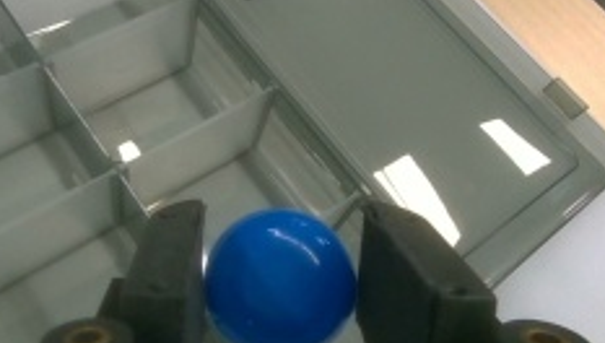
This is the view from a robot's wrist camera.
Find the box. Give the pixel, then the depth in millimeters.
(x=6, y=131), 196 mm
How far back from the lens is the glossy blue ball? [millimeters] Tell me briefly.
Somewhere near 91 mm.
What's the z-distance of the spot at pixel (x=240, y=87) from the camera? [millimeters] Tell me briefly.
Looks like 241 mm.
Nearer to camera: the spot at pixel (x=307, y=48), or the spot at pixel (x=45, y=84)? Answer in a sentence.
The spot at pixel (x=45, y=84) sits closer.
